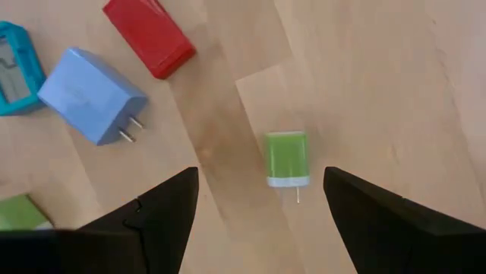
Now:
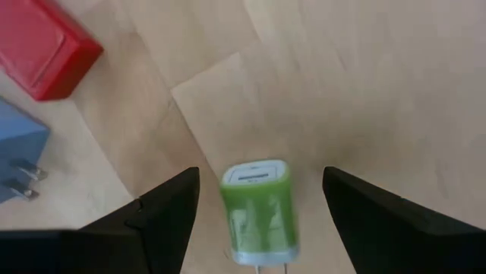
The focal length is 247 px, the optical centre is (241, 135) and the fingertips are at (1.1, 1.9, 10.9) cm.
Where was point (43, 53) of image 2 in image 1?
[168, 49]
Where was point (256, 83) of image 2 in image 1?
[289, 84]
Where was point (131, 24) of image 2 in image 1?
[217, 40]
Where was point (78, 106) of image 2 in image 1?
[171, 85]
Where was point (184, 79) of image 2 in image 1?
[244, 75]
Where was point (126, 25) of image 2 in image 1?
[213, 40]
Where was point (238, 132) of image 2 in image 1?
[275, 113]
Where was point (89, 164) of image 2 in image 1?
[170, 124]
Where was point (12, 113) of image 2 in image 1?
[129, 84]
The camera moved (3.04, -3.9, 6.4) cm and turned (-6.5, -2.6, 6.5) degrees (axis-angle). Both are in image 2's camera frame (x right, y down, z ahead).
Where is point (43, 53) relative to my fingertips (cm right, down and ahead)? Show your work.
Same point in image 1: (168, 49)
Lens distortion: small
Corrected for the turn = (168, 49) rotated by (6.5, 2.6, -6.5) degrees = (166, 26)
Disparity in x = 166 - 43 = 123 px
Pixels from centre = 166 - 241 = -75 px
Depth = (focal length * move right - pixels from centre * move ahead) / disparity = (247 * 3.04 - (-75) * 6.4) / 123 = (750.88 - (-480)) / 123 = 1230.88 / 123 = 10.0 cm
Right of the camera = (x - centre x) * depth / focal length = (43 - 241) * 10.0 / 247 = -8.0 cm
Down from the camera = (y - centre y) * depth / focal length = (53 - 135) * 10.0 / 247 = -3.3 cm
From the fingertips = (right, down, depth) - fingertips = (-8.0, -3.3, 10.0) - (1.1, 1.9, 10.9) = (-9.1, -5.2, -0.9) cm
Between the fingers? no
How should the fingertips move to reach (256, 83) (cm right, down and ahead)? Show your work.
Same point in image 1: (289, 84)
Lens distortion: small
Corrected for the turn = (289, 84) rotated by (6.5, 2.6, -6.5) degrees = (294, 47)
Disparity in x = 294 - 256 = 38 px
Pixels from centre = 294 - 241 = 53 px
Depth = (focal length * move right - pixels from centre * move ahead) / disparity = (247 * 3.04 - 53 * 6.4) / 38 = (750.88 - 339.2) / 38 = 411.68 / 38 = 10.8 cm
Right of the camera = (x - centre x) * depth / focal length = (256 - 241) * 10.8 / 247 = 0.7 cm
Down from the camera = (y - centre y) * depth / focal length = (83 - 135) * 10.8 / 247 = -2.3 cm
From the fingertips = (right, down, depth) - fingertips = (0.7, -2.3, 10.8) - (1.1, 1.9, 10.9) = (-0.4, -4.2, -0.1) cm
Between the fingers? no
